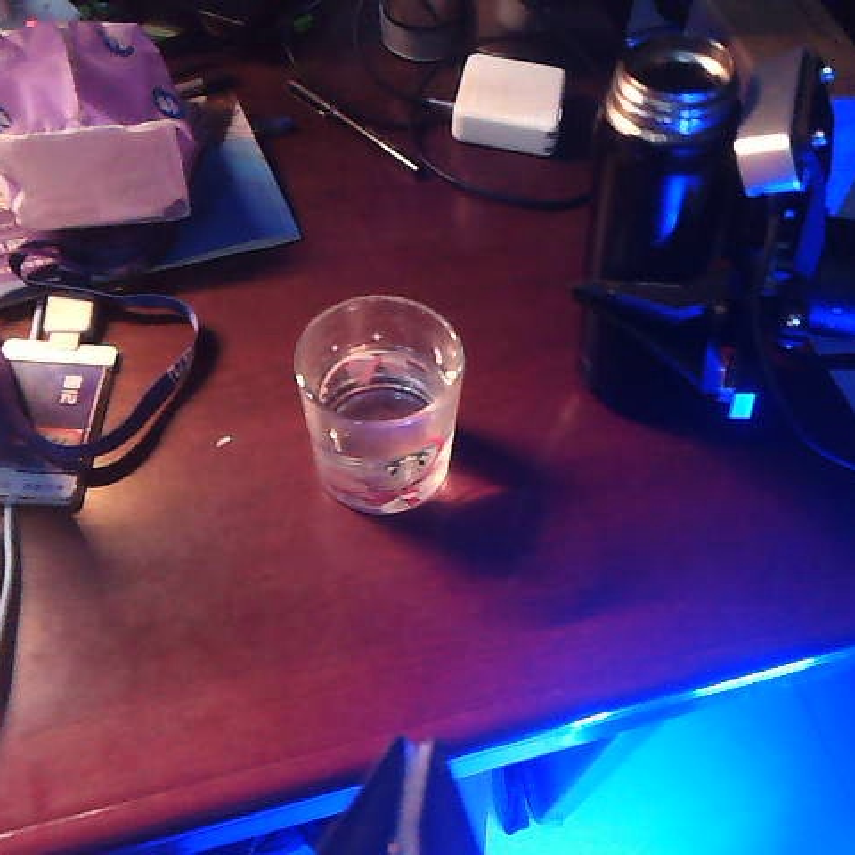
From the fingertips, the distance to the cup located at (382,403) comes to 344 mm.
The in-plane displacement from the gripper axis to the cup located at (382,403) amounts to 54 mm left and 117 mm down.
